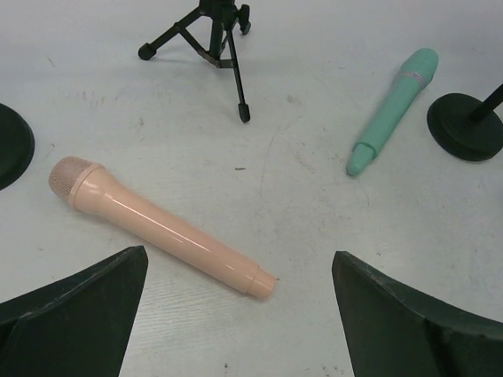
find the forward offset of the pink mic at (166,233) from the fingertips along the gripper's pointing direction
110 mm

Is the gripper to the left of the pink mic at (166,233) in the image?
No

